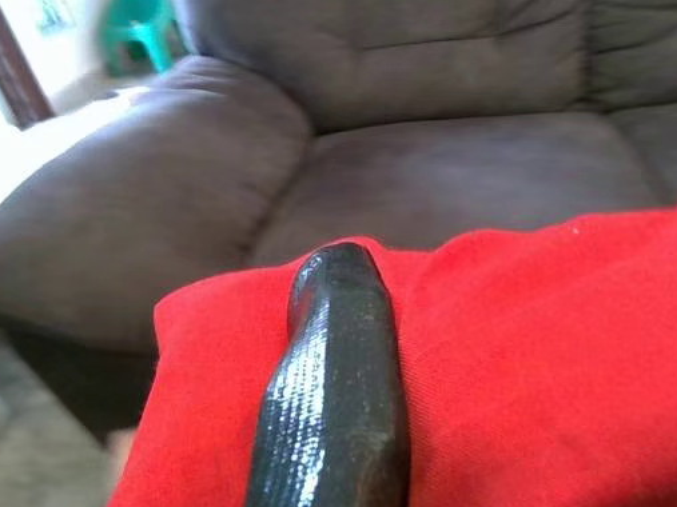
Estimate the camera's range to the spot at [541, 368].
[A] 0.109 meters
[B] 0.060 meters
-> B
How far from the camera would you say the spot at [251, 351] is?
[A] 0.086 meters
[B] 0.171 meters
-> A
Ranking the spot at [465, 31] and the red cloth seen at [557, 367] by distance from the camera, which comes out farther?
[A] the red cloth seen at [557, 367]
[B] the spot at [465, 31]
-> B
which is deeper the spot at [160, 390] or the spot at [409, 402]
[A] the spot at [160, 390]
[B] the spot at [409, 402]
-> A
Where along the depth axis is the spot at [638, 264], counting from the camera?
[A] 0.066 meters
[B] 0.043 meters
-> A
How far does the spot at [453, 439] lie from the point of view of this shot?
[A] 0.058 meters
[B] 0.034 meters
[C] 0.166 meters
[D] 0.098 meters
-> A
